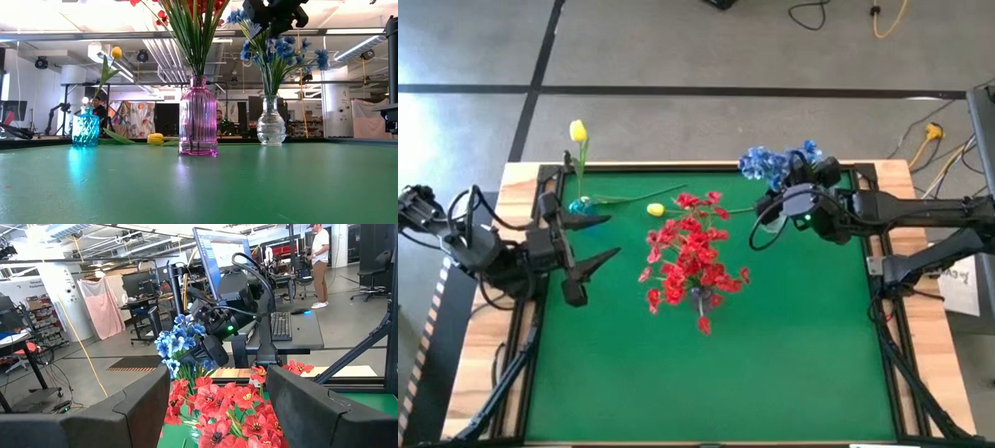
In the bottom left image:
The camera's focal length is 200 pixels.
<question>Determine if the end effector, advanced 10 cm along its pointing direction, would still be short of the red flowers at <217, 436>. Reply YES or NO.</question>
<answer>NO.</answer>
